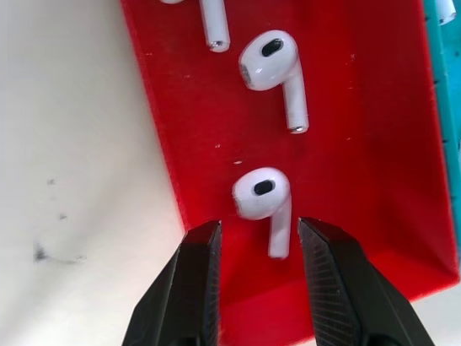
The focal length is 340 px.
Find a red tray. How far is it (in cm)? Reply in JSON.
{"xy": [365, 170], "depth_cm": 13.4}
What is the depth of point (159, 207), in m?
0.121
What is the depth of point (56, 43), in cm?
10.9
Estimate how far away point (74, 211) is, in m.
0.117
